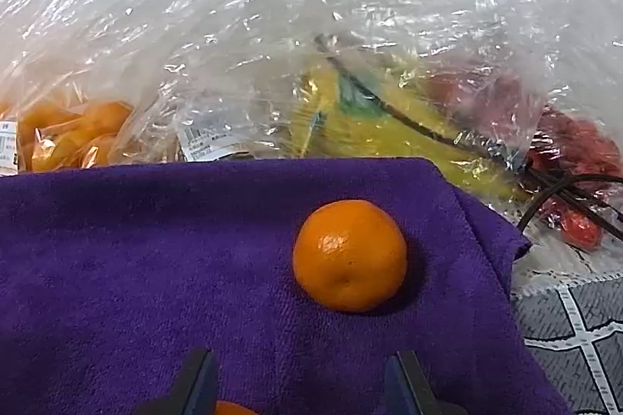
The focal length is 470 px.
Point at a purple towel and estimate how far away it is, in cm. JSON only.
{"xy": [63, 273], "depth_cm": 20.6}
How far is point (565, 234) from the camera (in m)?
0.22
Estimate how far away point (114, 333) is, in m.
0.18
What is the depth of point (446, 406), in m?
0.09
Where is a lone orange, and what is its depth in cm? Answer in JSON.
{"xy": [350, 256], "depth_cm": 16.1}
